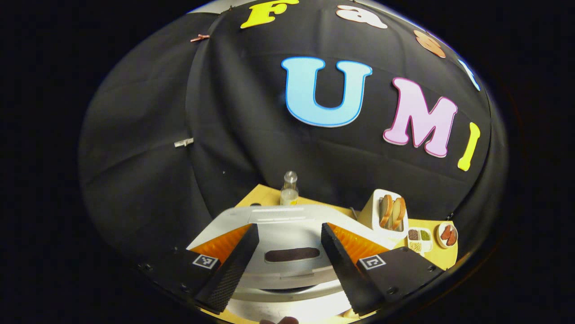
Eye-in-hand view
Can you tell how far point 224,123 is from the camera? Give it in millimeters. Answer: 600 millimetres
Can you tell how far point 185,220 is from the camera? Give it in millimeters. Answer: 670 millimetres
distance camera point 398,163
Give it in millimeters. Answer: 469 millimetres
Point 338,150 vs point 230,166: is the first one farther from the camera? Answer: no
